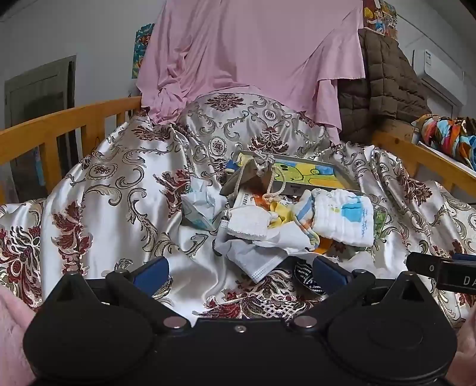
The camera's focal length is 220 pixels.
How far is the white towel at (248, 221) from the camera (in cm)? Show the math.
Actual size: about 5.3 cm
Edges: (230, 219), (268, 225)
Size in pixels = sqrt((268 - 230)^2 + (225 - 219)^2) = 38 px
Depth = focal length * actual size / size in pixels = 220 * 5.3 / 38 = 30.7 cm
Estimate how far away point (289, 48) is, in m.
1.035
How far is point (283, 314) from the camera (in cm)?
23.4
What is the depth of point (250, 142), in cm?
78.3
